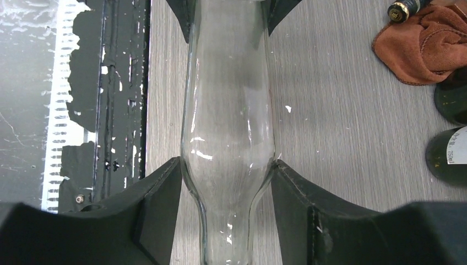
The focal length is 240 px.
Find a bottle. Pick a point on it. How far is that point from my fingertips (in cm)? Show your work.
Where the fingertips would meet: pixel (225, 164), depth ~ 14.9 cm
Bottle: pixel (446, 148), depth ~ 27.4 cm
Ahead = object depth - fingertip depth = 27.4 - 14.9 = 12.5 cm
Right of the fingertips ~ 25.5 cm
Down from the fingertips ~ -0.2 cm
Straight-line distance = sqrt(ahead**2 + right**2 + down**2) = sqrt(12.5**2 + 25.5**2 + (-0.2)**2) = 28.4 cm
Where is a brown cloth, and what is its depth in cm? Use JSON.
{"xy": [419, 46], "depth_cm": 29.9}
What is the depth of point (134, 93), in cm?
32.7
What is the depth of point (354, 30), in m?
0.335
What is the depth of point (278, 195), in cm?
12.2
